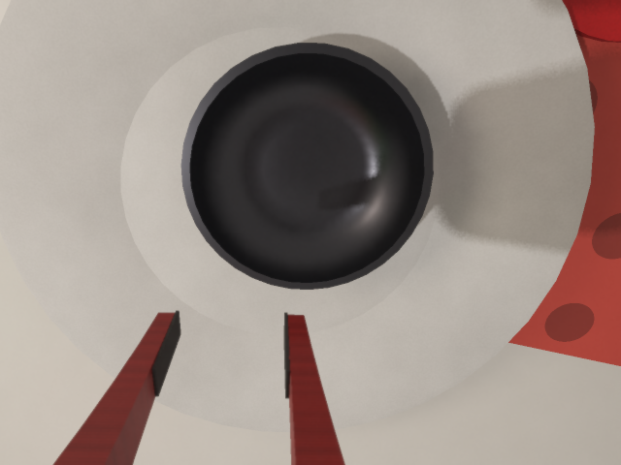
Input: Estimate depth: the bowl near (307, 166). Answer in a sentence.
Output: The bowl near (307, 166) sits about 0.155m away.
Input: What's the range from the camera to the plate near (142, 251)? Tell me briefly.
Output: Around 0.172m.
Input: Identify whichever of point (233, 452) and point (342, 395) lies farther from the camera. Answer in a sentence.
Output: That's point (233, 452).
